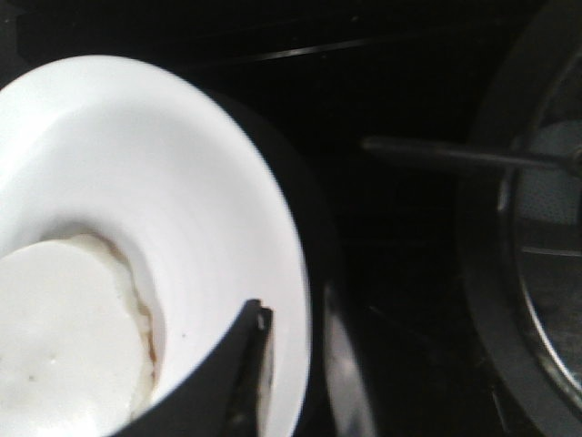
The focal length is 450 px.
1. distance camera the egg @ <64, 338>
No need to be exact.
Looks like 19 cm.
2. Seen from the camera, which is farther off, point <143, 389> or point <446, 315>?
Point <143, 389> is deeper.
3. Say the depth of point <369, 299>. No need to be exact.
Estimated at 16 cm.
4. Which of point <199, 84> and point <549, 284> is at the greater distance from the camera?
Point <199, 84> is the more distant one.
5. I'd like the distance from the camera to point <405, 116>. No need to be exact.
Its depth is about 16 cm.
6. Compute the depth of point <464, 49> in camera coordinates. No need to be exact.
I'd say 15 cm.
